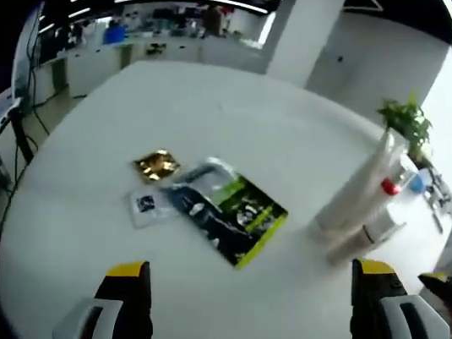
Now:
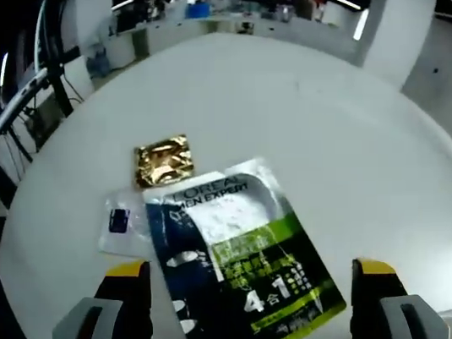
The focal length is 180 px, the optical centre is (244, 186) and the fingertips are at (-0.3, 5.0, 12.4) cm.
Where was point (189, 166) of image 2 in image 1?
[177, 165]
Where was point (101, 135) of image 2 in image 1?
[90, 157]
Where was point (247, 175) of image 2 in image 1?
[212, 163]
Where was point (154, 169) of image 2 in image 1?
[154, 171]
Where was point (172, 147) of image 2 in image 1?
[160, 156]
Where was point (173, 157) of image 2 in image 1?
[164, 162]
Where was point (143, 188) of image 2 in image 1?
[153, 182]
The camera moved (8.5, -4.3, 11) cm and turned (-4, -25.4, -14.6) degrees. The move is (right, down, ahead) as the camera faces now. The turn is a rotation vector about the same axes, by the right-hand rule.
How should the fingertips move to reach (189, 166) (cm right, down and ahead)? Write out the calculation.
Same point in image 1: (177, 165)
Lens distortion: small
Without the rotation = (177, 165) rotated by (4, 25.4, 14.6) degrees = (267, 148)
Disparity in x = 267 − 189 = 78 px
Pixels from centre = 267 − 244 = 23 px
Depth = (focal length × move right − pixels from centre × move ahead) / disparity = (180 × 8.5 − 23 × 11) / 78 = (1530 − 253) / 78 = 1277 / 78 = 16.4 cm
Right of the camera ≈ -5.2 cm
Down from the camera ≈ -1.8 cm
From the fingertips = (right, down, depth) − fingertips = (-5.2, -1.8, 16.4) − (-0.3, 5.0, 12.4) = (-4.9, -6.8, 4.0) cm
Is that point where the fingertips would close? no
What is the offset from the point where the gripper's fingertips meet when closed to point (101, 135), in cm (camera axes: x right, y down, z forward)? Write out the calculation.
Same point in image 1: (90, 157)
Lens distortion: large, but it has little effect on this depth
Without the rotation = (90, 157) rotated by (4, 25.4, 14.6) degrees = (204, 129)
Disparity in x = 204 − 101 = 103 px
Pixels from centre = 204 − 244 = -40 px
Depth = (focal length × move right − pixels from centre × move ahead) / disparity = (180 × 8.5 − (-40) × 11) / 103 = (1530 − (-440)) / 103 = 1970 / 103 = 19.1 cm
Right of the camera ≈ -20.8 cm
Down from the camera ≈ -7.3 cm
From the fingertips = (right, down, depth) − fingertips = (-20.8, -7.3, 19.1) − (-0.3, 5.0, 12.4) = (-20.5, -12.3, 6.7) cm
Is that point where the fingertips would close? no
